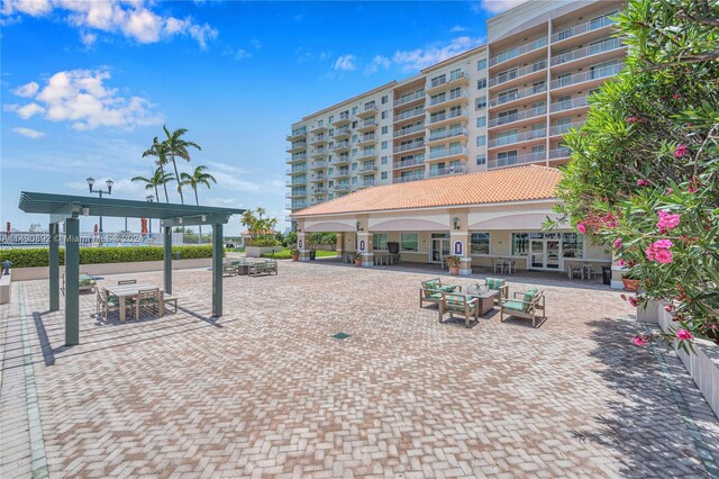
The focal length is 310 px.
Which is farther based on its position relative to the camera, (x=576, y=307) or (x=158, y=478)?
(x=576, y=307)

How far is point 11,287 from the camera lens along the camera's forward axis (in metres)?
15.4

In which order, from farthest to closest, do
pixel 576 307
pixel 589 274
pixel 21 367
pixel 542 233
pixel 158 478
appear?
pixel 542 233 > pixel 589 274 > pixel 576 307 > pixel 21 367 > pixel 158 478

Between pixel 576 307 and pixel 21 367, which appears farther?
pixel 576 307

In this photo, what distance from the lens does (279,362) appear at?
21.2 ft

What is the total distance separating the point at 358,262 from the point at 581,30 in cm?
3549

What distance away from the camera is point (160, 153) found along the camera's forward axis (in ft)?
121

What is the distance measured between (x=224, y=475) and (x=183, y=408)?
1764 millimetres

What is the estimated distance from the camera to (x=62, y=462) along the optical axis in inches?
144

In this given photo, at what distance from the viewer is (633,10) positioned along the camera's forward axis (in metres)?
4.34

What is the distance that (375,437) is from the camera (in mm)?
4082

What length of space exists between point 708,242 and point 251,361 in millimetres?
7034

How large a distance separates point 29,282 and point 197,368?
18332mm

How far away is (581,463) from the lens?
11.9 ft

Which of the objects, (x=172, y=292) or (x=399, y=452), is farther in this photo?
(x=172, y=292)

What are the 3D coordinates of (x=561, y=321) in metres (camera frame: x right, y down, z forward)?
(6.11, 2.47, 9.49)

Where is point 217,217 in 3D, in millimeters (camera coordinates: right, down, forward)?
(-4556, -702, 10039)

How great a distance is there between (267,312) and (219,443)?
6.83 meters

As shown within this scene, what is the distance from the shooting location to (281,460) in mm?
3676

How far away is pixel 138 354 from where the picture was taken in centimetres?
691

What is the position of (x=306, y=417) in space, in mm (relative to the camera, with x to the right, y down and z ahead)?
(-770, 2570, 4520)

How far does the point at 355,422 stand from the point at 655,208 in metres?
4.48

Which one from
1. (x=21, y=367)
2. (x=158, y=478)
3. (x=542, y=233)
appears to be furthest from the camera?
(x=542, y=233)
